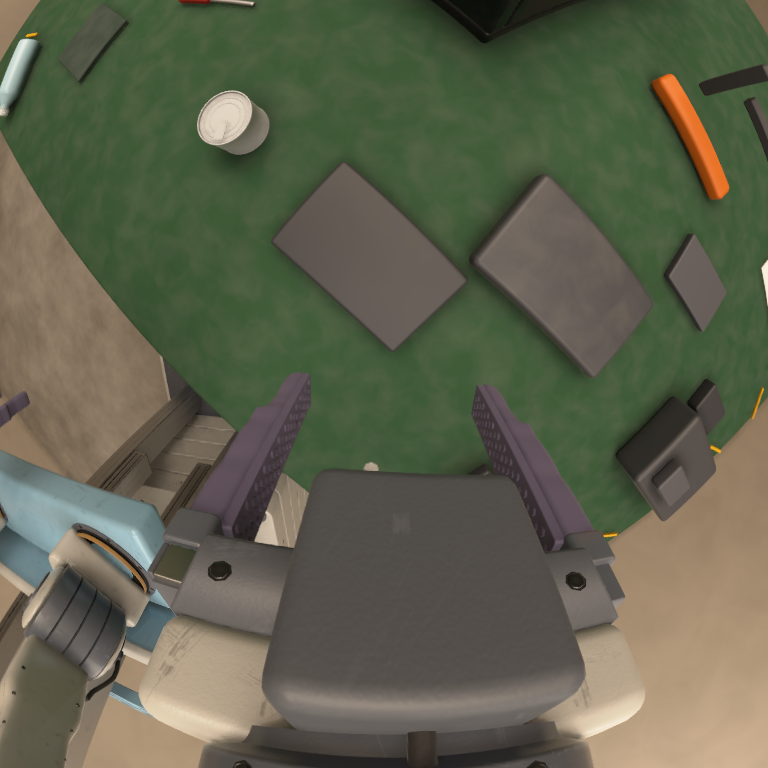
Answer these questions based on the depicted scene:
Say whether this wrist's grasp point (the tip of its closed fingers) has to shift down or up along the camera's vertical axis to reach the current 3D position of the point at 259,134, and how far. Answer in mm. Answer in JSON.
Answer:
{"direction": "up", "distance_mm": 317}

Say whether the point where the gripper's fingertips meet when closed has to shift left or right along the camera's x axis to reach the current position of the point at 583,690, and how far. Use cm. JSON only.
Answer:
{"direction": "right", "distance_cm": 2.6}

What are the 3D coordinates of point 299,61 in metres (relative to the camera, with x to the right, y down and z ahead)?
(-0.112, -0.426, 0.303)

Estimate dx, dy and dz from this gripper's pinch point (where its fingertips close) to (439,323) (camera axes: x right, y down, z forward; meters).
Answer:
(0.070, -0.086, 0.286)

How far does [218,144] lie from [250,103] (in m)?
0.061

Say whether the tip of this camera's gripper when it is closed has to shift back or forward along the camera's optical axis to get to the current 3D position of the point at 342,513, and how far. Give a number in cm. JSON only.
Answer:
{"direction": "back", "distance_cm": 12.8}

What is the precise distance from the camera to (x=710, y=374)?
470mm

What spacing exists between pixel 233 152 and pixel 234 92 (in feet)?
0.285

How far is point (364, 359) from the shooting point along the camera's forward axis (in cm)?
47.9

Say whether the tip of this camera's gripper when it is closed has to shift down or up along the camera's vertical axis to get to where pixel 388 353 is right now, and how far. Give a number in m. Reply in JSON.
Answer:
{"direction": "up", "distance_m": 0.047}

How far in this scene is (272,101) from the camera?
32.8 centimetres

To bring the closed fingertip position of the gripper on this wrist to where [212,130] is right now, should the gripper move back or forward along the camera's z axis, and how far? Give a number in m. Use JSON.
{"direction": "forward", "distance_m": 0.126}

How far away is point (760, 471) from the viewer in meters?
1.087

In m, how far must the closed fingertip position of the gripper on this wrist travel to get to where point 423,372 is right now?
0.321

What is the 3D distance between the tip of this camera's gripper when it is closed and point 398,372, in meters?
0.318

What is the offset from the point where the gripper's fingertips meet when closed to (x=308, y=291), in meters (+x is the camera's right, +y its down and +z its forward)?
(-0.105, -0.128, 0.271)

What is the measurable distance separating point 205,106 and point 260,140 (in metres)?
0.090

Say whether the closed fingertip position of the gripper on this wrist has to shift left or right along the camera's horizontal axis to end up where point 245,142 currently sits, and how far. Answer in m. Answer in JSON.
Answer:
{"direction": "left", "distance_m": 0.173}

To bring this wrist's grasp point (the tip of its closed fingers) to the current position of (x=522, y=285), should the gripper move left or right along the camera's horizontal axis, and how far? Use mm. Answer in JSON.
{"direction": "right", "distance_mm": 168}

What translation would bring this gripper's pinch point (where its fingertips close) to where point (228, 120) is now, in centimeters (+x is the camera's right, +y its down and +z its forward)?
(-18.6, -31.3, 12.2)
